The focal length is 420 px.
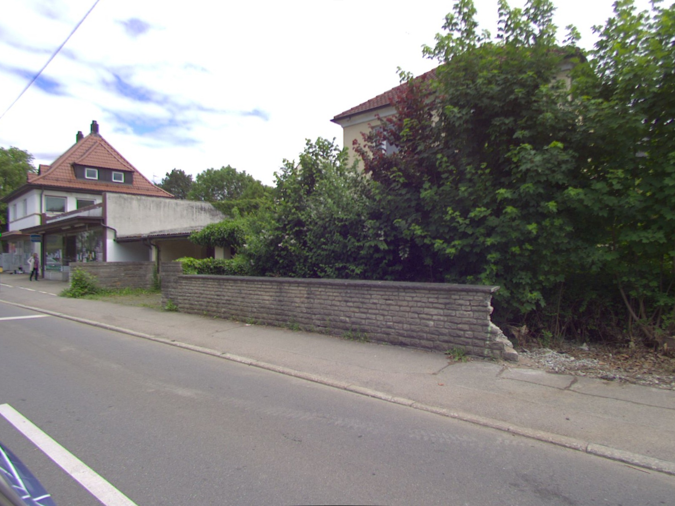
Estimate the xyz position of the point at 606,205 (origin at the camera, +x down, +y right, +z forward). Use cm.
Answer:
(-68, 401, 622)

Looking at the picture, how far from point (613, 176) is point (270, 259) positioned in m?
7.43

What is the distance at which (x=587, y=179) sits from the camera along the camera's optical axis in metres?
6.77

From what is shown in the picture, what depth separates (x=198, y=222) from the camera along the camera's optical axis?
944 inches

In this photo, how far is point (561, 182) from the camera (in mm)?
6815

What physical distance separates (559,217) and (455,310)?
7.12ft

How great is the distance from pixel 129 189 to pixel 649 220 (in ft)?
123

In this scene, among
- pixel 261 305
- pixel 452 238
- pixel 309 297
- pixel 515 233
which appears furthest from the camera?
pixel 261 305

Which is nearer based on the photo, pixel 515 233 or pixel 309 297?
pixel 515 233

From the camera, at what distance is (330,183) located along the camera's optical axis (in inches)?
377

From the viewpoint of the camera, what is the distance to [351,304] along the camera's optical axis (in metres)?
7.30

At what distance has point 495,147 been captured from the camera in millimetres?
7583

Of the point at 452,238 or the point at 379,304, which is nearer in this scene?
the point at 379,304

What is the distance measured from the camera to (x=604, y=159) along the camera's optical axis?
22.5 feet

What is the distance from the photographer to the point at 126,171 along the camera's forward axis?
36.3m

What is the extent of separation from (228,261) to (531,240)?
888 centimetres

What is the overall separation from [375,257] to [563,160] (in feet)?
12.0

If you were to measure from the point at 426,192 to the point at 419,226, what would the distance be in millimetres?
1347

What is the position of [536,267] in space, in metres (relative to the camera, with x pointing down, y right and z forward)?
(0.23, 3.34, 7.05)

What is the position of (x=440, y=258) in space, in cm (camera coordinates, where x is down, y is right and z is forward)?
(10, 188, 764)

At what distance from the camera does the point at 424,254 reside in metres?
7.94

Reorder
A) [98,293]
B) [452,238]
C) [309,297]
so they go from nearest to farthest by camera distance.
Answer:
[452,238] → [309,297] → [98,293]
